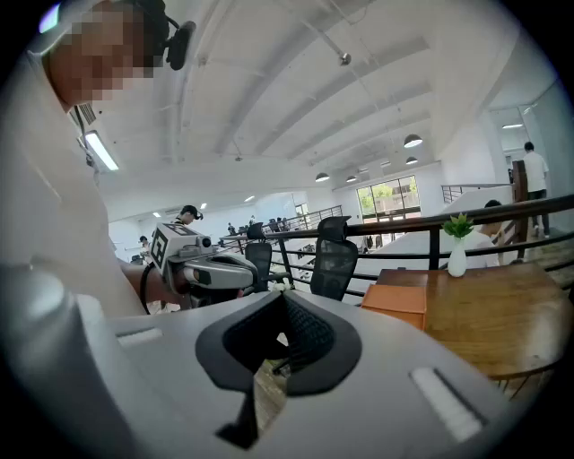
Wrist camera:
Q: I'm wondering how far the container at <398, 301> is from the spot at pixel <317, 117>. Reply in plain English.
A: approx 4.49 meters
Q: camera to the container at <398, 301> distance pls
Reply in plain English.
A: Roughly 0.39 meters.
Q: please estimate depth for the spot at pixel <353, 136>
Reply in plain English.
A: The spot at pixel <353, 136> sits about 4.19 meters away.
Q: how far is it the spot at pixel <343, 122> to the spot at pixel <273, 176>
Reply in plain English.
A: That's roughly 3.18 meters.
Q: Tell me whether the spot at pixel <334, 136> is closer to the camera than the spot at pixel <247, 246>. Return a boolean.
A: false
